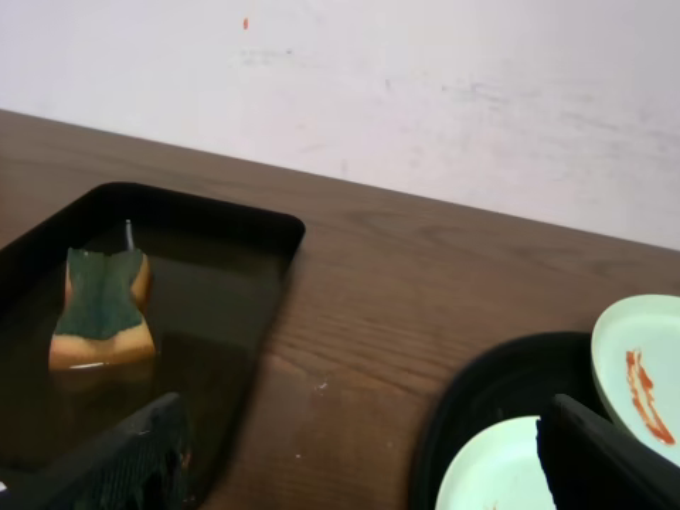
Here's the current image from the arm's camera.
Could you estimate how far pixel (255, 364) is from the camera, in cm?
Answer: 32.1 cm, roughly.
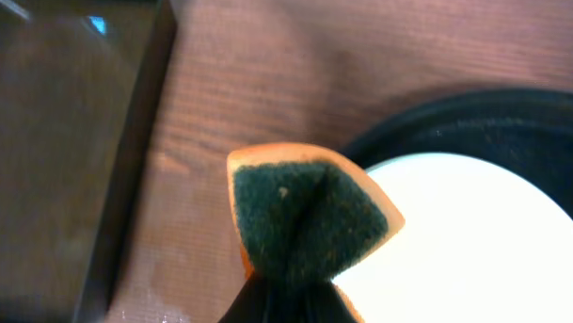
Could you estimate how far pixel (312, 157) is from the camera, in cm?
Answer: 8.6 cm, roughly.
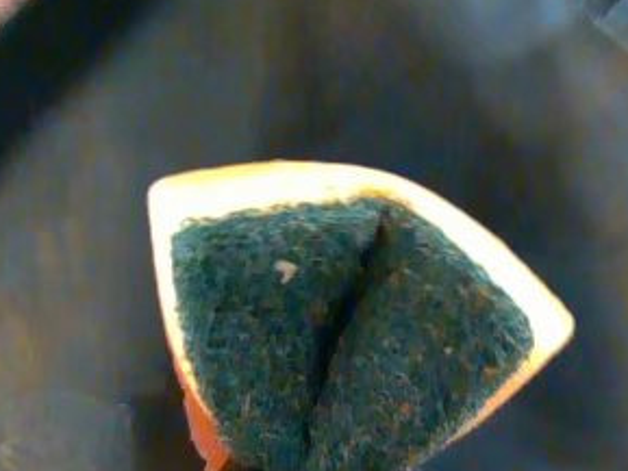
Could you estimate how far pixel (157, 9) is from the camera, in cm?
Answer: 17.4 cm, roughly.
